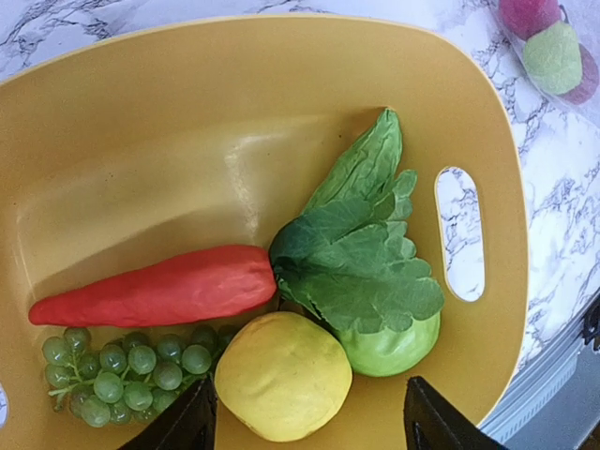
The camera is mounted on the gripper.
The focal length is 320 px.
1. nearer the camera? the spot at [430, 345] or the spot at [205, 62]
The spot at [205, 62]
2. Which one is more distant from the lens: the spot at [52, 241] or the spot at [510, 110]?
The spot at [510, 110]
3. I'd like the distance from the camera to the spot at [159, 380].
161 mm
